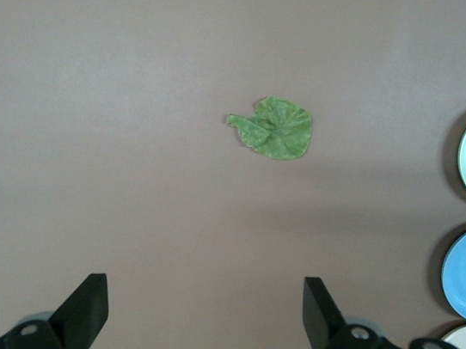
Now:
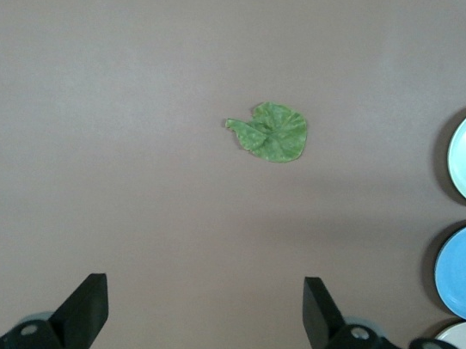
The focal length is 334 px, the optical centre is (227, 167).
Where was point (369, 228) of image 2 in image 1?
[374, 228]
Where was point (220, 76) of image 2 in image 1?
[221, 69]
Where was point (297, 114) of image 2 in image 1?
[301, 110]
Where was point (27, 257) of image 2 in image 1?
[24, 256]
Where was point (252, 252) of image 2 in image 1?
[254, 252]
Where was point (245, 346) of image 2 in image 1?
[246, 346]
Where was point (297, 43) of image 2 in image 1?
[303, 34]
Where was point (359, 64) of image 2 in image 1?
[368, 57]
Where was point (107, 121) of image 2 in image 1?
[103, 116]
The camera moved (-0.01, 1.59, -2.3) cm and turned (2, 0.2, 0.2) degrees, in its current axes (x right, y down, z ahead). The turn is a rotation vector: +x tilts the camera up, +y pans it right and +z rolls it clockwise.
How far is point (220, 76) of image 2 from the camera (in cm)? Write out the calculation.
Same point in image 1: (221, 69)
Lens distortion: small
Without the rotation = (221, 69) rotated by (-2, -0.2, -0.2) degrees = (220, 82)
Parallax in y = 82 − 76 = 6 px, too small to triangulate
Depth ≈ 60.3 cm
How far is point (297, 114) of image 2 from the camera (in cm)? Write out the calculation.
Same point in image 1: (301, 110)
Lens distortion: small
Without the rotation = (301, 110) rotated by (-2, -0.2, -0.2) degrees = (299, 122)
Parallax in y = 122 − 114 = 8 px, too small to triangulate
Depth ≈ 60.4 cm
